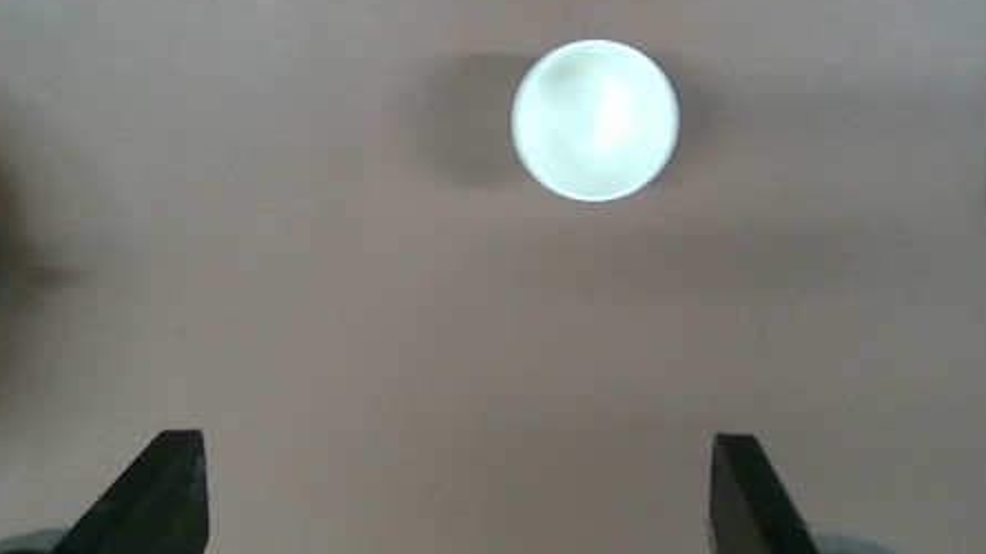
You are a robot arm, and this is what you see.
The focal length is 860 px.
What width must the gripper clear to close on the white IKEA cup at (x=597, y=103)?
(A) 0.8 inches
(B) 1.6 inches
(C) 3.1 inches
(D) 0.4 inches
(C) 3.1 inches

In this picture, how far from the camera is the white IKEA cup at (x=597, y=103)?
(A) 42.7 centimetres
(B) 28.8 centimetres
(A) 42.7 centimetres

